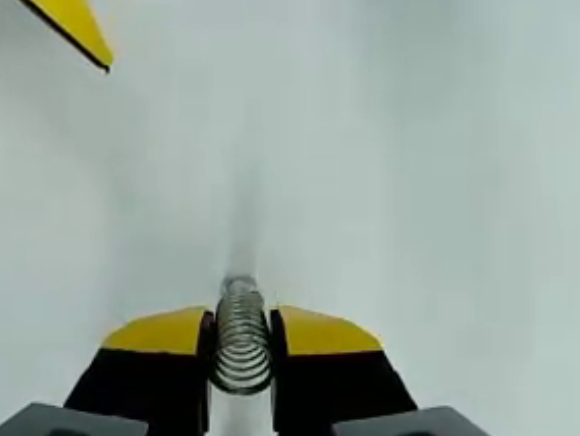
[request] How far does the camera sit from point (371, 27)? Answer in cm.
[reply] 23.6 cm
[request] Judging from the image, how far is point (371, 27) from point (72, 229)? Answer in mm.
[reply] 201 mm
